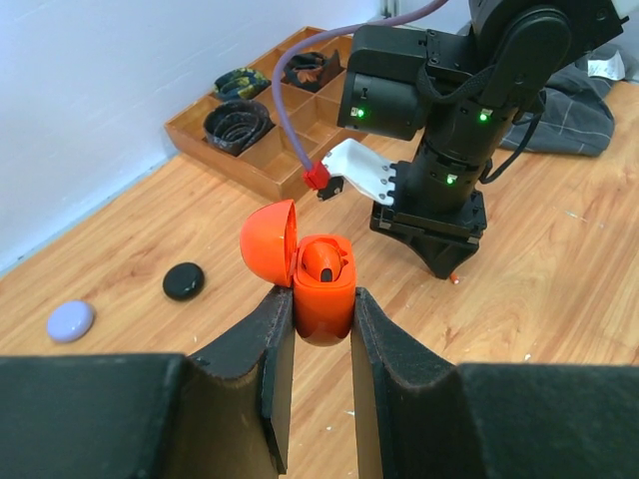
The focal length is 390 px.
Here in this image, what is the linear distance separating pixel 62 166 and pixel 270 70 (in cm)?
37.3

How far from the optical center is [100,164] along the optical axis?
0.59 meters

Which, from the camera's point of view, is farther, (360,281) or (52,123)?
(52,123)

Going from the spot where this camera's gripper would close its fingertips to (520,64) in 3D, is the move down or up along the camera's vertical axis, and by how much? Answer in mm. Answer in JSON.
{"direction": "up", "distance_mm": 120}

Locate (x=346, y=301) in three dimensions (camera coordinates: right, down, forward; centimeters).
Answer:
(0.7, 1.8, 12.0)

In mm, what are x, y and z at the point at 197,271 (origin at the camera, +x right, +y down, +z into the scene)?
(-151, 34, 458)

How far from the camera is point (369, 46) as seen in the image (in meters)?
0.25

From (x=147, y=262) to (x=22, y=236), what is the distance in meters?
0.21

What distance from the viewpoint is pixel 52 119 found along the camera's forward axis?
51.2 centimetres

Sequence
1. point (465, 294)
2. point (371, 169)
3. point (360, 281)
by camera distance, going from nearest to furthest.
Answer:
point (371, 169) → point (465, 294) → point (360, 281)

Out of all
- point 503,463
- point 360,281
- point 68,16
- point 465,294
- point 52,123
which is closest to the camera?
point 503,463

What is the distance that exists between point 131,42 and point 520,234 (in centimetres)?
57.1

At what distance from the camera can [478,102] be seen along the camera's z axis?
9.79 inches

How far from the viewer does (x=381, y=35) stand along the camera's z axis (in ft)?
0.84

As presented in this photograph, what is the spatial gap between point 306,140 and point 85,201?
1.172 feet

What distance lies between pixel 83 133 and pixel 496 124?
21.53 inches

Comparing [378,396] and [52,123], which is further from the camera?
[52,123]

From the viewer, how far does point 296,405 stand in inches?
14.37

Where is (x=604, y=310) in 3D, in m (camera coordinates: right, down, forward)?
(0.271, 0.066, 0.374)

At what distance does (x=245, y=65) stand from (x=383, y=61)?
0.52 meters

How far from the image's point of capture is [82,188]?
0.58 meters

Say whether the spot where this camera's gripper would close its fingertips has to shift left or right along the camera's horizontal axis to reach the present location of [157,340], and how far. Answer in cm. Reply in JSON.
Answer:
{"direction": "left", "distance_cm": 18.6}

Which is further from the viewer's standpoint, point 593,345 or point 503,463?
point 593,345

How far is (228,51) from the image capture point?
653mm

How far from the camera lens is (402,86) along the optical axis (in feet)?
0.85

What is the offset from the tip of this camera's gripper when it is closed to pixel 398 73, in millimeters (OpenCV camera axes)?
(49, -130, 106)

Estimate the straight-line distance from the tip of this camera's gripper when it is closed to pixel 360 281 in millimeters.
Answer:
291
